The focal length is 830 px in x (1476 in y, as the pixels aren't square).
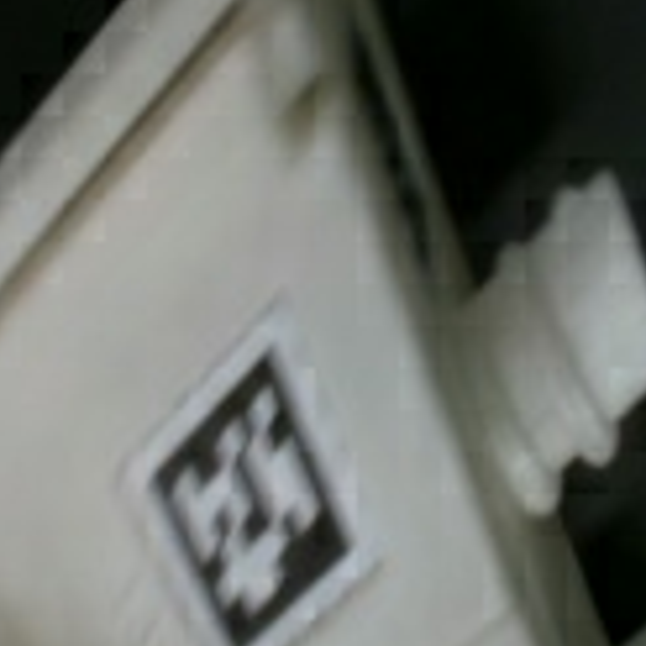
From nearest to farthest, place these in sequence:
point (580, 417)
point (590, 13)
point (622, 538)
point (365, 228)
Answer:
1. point (365, 228)
2. point (580, 417)
3. point (590, 13)
4. point (622, 538)

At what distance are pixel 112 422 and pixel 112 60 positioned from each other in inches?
1.01

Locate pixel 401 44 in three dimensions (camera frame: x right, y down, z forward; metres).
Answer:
(0.014, -0.028, 0.149)

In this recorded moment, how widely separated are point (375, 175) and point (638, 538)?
99 mm

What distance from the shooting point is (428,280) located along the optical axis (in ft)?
0.375

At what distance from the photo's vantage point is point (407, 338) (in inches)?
3.97

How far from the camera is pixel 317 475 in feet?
0.349

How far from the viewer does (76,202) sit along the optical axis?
10.2 cm

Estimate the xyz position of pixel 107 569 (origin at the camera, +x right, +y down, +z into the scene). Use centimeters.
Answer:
(-2.9, 1.9, 11.2)

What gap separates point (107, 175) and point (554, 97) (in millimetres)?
85

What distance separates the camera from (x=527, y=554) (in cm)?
12.0

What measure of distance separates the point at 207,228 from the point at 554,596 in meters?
0.065

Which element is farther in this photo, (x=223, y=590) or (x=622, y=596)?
(x=622, y=596)

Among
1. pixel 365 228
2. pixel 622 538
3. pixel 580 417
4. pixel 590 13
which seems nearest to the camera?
pixel 365 228

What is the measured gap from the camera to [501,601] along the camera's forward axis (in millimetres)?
109

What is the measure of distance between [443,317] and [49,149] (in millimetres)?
54

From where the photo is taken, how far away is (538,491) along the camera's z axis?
0.124 meters

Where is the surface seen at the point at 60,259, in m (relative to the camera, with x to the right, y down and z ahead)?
(-0.032, -0.004, 0.101)

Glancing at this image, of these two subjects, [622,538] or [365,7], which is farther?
[622,538]

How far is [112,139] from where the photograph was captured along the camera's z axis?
98 millimetres

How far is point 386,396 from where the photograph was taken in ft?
0.337

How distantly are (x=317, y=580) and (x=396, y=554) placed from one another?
0.43 inches
